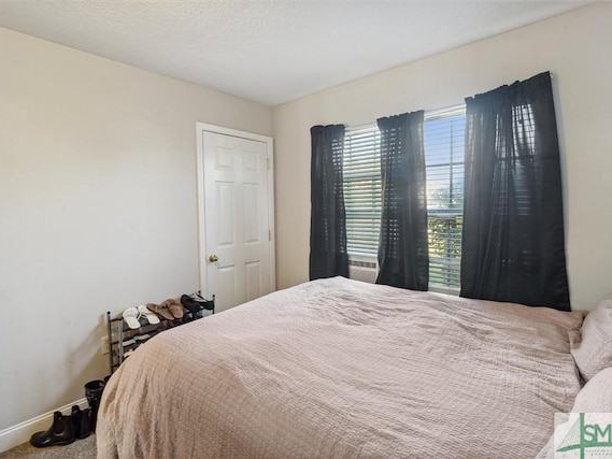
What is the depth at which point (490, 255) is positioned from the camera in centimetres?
207

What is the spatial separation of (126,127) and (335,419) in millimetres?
2514

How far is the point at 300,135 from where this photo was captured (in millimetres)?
3305

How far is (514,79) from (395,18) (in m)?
0.88

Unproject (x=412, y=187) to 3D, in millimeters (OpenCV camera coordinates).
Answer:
(847, -333, 2464)

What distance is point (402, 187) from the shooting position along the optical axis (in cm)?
252

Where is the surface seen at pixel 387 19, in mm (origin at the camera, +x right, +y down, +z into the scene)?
(501, -1278, 1901)

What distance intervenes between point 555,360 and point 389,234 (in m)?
1.48

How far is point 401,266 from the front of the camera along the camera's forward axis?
2.55 metres

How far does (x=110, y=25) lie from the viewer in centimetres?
196

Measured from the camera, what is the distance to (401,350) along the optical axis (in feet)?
4.52

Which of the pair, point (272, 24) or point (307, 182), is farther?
point (307, 182)

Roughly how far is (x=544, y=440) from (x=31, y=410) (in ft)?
9.06

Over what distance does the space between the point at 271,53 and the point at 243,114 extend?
1041 millimetres

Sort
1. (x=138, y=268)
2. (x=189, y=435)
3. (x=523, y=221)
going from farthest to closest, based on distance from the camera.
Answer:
(x=138, y=268), (x=523, y=221), (x=189, y=435)

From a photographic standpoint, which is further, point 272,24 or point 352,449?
point 272,24

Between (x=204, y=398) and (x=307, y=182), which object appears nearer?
(x=204, y=398)

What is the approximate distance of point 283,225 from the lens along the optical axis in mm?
3522

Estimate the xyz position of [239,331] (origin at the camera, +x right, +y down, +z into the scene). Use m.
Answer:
(-0.33, 0.51, 1.60)

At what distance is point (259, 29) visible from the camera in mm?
2008

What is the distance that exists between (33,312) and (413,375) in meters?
2.32

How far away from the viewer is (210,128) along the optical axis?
297cm

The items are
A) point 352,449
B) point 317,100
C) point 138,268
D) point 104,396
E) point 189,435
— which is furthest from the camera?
point 317,100
